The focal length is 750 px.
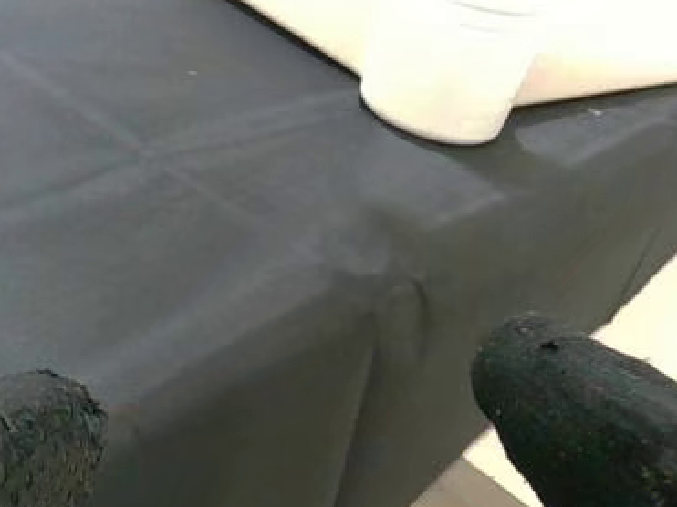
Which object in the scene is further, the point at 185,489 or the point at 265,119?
the point at 265,119

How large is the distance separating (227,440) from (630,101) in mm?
300

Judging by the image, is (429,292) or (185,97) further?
(185,97)

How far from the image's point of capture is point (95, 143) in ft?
0.673

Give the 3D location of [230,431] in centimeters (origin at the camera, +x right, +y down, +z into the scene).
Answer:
(-2.2, 3.6, 14.6)

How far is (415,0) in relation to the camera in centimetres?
25.9

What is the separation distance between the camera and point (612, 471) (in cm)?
7.3

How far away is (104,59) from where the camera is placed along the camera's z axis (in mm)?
255

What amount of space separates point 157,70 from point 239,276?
0.120 metres

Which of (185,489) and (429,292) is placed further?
(429,292)

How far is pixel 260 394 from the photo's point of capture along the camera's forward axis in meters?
0.151

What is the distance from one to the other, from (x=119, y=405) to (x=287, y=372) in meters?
0.041

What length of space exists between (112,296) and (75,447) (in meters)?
0.069

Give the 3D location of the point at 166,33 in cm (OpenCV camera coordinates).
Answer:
(-6.8, -8.6, 29.1)

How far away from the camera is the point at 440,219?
0.728 ft

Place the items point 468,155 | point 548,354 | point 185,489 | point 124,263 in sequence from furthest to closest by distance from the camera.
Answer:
point 468,155 → point 124,263 → point 185,489 → point 548,354

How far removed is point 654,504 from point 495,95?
0.222 m

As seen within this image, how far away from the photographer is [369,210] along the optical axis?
21.4cm

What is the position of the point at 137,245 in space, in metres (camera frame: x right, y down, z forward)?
(-0.047, -0.002, 0.170)

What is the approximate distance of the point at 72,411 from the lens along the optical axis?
8.7 centimetres

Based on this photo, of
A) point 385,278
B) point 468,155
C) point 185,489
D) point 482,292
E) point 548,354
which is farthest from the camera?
point 468,155

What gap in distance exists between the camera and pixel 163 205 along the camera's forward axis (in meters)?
0.188

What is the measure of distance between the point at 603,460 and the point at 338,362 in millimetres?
100
